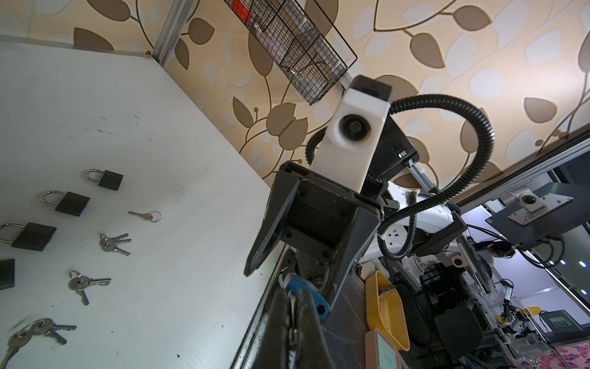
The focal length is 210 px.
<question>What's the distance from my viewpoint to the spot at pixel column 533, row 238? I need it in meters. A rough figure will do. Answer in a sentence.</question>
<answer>The distance between the lens and the spot at pixel column 533, row 238 is 0.49 m.</answer>
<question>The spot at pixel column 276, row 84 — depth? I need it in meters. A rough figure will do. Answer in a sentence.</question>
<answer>From the lens, the spot at pixel column 276, row 84 is about 0.68 m away.</answer>
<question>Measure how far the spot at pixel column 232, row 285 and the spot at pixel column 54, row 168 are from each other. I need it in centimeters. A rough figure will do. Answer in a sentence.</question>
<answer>The spot at pixel column 232, row 285 and the spot at pixel column 54, row 168 sit about 37 cm from each other.</answer>
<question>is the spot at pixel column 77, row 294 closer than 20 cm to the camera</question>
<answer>Nope</answer>
